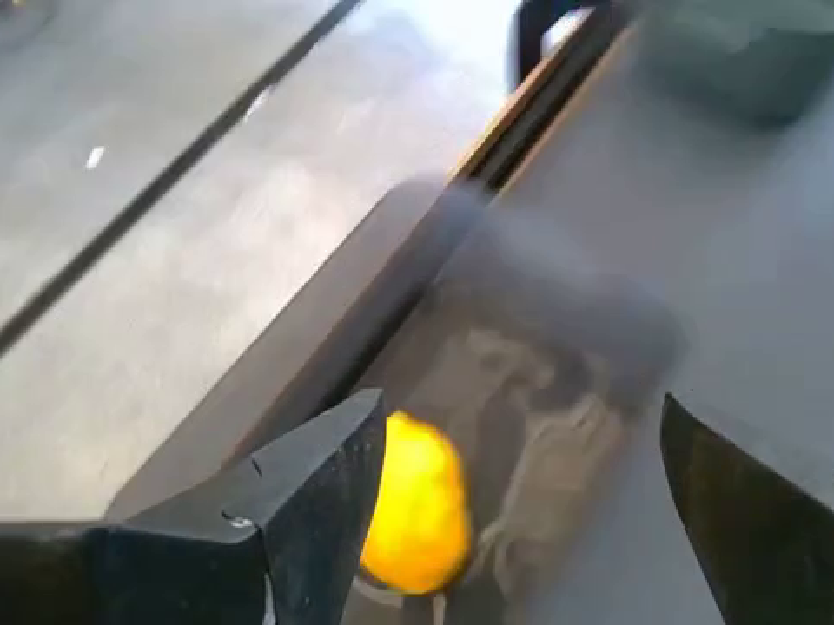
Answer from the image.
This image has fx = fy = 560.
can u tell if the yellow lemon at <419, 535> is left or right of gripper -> Should be left.
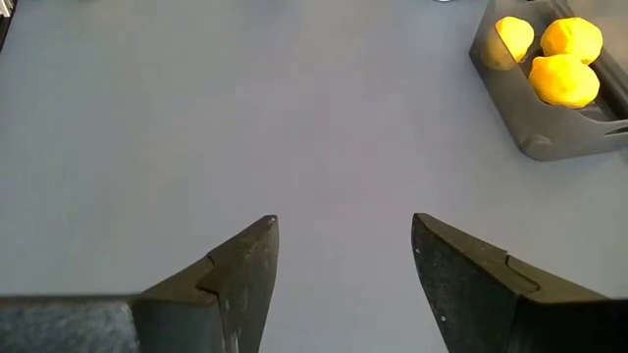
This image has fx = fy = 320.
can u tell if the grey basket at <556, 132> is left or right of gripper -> Should be right.
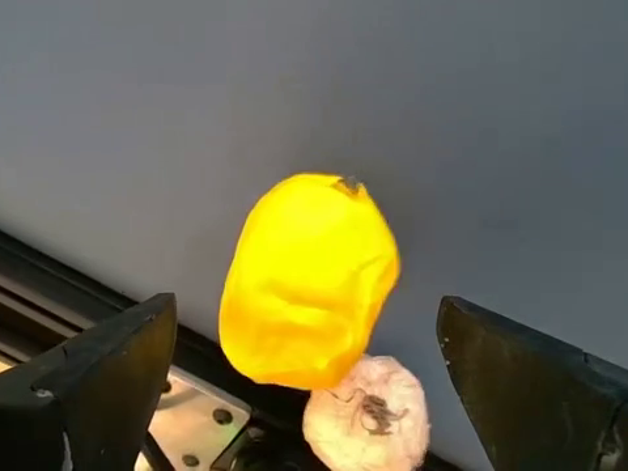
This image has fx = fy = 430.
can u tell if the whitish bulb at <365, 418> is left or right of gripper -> Should be right.
